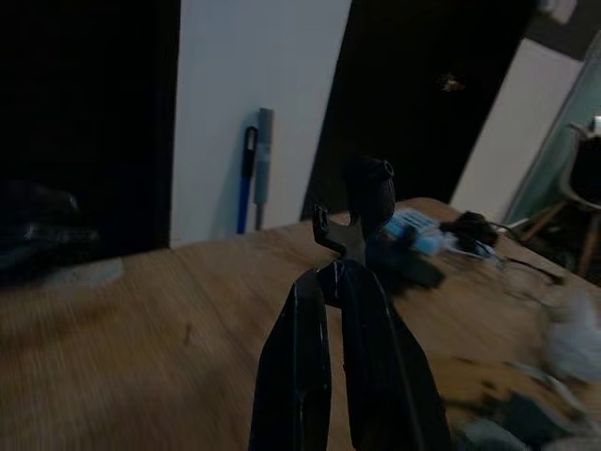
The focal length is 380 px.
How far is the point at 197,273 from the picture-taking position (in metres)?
0.334

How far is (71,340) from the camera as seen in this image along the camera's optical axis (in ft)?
0.808

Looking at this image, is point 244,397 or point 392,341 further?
point 244,397

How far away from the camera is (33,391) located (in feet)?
0.702

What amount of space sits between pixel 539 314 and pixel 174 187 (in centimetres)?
59.6

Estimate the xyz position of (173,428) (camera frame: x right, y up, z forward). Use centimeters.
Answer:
(-7.1, -11.5, 21.2)

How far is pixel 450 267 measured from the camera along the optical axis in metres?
0.443

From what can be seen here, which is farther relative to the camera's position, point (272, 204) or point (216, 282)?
point (272, 204)

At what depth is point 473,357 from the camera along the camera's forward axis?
317 millimetres

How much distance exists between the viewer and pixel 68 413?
20.7 cm

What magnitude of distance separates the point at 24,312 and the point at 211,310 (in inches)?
4.86

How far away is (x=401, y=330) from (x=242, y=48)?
0.682m

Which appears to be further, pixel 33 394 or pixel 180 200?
pixel 180 200

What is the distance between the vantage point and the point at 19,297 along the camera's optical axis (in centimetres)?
26.9

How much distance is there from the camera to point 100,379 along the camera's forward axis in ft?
0.749

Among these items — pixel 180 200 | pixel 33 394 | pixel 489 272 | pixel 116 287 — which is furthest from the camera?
pixel 180 200

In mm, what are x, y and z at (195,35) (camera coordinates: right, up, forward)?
(-166, 290, 605)

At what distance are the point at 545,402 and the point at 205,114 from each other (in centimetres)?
61.8

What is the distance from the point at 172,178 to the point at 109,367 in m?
0.506

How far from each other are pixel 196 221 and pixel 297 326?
2.410 feet

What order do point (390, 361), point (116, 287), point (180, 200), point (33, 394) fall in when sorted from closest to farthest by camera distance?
point (390, 361) → point (33, 394) → point (116, 287) → point (180, 200)

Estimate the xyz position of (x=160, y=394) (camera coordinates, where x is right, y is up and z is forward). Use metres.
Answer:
(-0.084, -0.103, 0.228)

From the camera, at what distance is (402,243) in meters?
0.353
